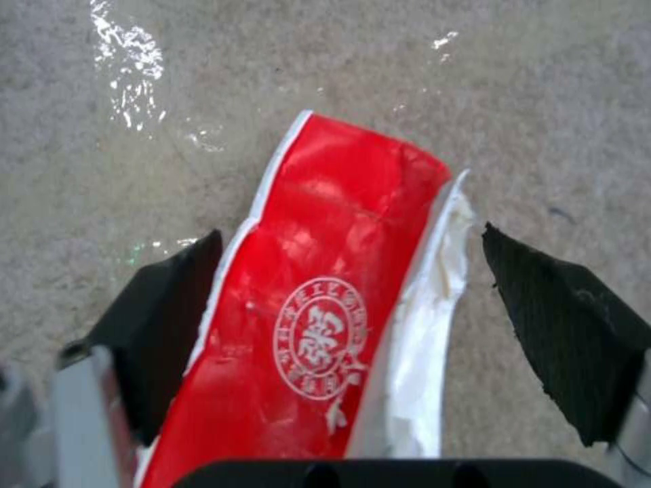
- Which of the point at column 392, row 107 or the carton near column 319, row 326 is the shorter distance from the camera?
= carton near column 319, row 326
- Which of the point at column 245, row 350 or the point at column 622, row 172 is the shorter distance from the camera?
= point at column 245, row 350
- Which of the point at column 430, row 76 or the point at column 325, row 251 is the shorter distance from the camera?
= point at column 325, row 251
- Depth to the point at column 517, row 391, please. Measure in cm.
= 14.1
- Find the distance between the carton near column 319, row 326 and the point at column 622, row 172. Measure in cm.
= 19.2
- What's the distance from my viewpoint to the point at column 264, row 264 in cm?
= 14.7
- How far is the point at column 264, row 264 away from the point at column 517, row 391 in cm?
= 11.7
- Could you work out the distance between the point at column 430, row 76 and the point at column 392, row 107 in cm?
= 3.7
